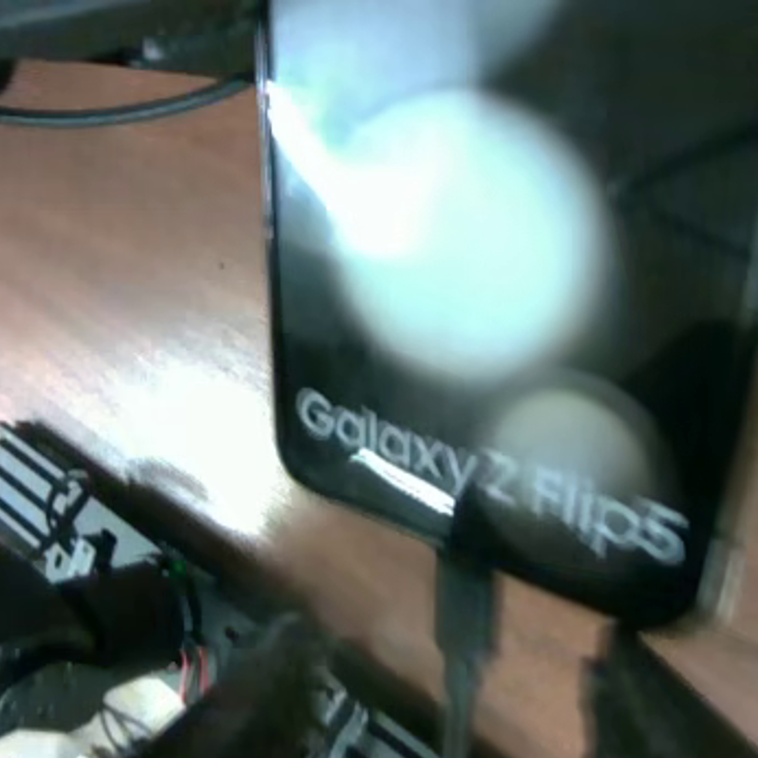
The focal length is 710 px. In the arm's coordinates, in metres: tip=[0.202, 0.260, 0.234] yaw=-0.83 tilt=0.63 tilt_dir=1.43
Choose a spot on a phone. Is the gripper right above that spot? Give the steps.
Phone: at (542, 156)
Where the gripper would land: (495, 628)
Error right in the image ≈ 0.016 m
Error up in the image ≈ 0.060 m
Image right, in the arm's axes = (cos(yaw), sin(yaw)) = (cos(-0.83), sin(-0.83)) = (0.675, -0.738)
Image up, in the arm's axes = (-sin(yaw), cos(yaw)) = (0.738, 0.675)
Move = error right · image right + error up · image up = 0.016 · (0.675, -0.738) + 0.060 · (0.738, 0.675) = (0.055, 0.029) m
Goal = tip + move = (0.202, 0.260) + (0.055, 0.029) = (0.257, 0.289) m
Length of the move = √(0.055² + 0.029²) = 0.062 m
Lined up (within 0.02 m)? 0.062 ≥ 0.02, so no
